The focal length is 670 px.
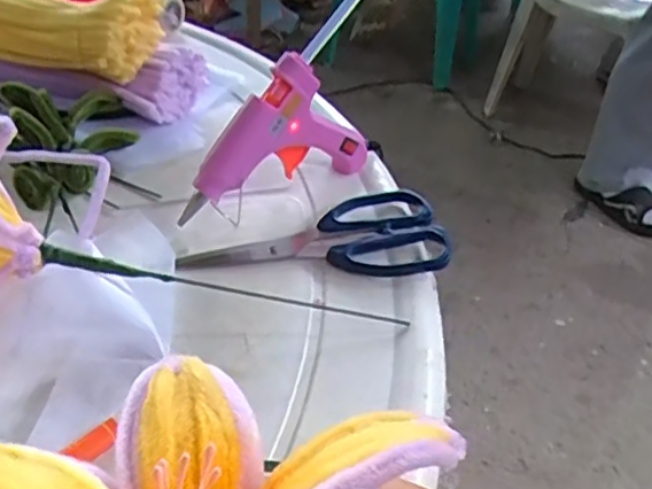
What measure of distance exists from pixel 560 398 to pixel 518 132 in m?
0.854

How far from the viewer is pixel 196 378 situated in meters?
0.183

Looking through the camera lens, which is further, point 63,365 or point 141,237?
point 141,237

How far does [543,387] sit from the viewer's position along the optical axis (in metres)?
1.280

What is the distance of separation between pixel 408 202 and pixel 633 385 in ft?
3.328

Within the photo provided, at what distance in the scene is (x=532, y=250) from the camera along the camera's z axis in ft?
5.211

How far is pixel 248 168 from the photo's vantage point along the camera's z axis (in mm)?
417

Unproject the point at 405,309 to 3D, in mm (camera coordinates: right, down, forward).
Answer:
(45, 37, 379)

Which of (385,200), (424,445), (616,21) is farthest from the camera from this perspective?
(616,21)

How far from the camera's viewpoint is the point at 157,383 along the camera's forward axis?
0.592ft

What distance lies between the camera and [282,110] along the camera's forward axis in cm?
41.0

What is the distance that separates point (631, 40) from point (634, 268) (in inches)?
20.16

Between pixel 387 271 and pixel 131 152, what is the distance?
0.210 meters

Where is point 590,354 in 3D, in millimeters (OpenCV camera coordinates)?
(516, 214, 1308)

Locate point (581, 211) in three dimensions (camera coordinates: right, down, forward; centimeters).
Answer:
(64.4, -8.2, 168.9)

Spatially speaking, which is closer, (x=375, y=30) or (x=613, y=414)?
(x=613, y=414)

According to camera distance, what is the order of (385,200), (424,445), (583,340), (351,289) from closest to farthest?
(424,445), (351,289), (385,200), (583,340)

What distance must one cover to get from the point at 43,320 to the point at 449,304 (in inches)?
49.15

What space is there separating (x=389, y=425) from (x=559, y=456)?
3.711 ft

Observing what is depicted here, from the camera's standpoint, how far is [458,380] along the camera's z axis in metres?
1.344

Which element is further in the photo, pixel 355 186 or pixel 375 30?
pixel 375 30

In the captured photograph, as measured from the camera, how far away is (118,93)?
495mm

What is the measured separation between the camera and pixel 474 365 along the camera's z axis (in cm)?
138.1
